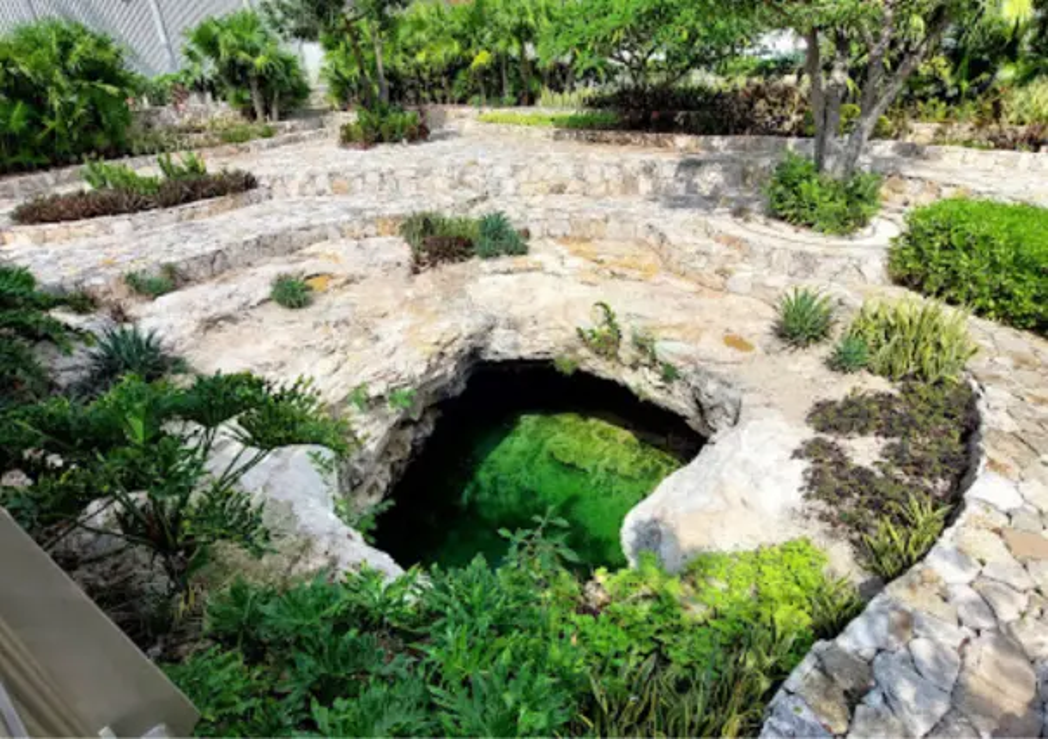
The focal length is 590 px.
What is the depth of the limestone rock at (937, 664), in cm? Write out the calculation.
Edge pixels: (908, 647), (959, 669)
Real size: about 29.6 cm
Size in the image = sqrt((959 - 908)^2 + (669 - 647)^2) = 56 px
Distance from the camera = focal length * real size / size in the image = 590 * 29.6 / 56 = 311.9 cm
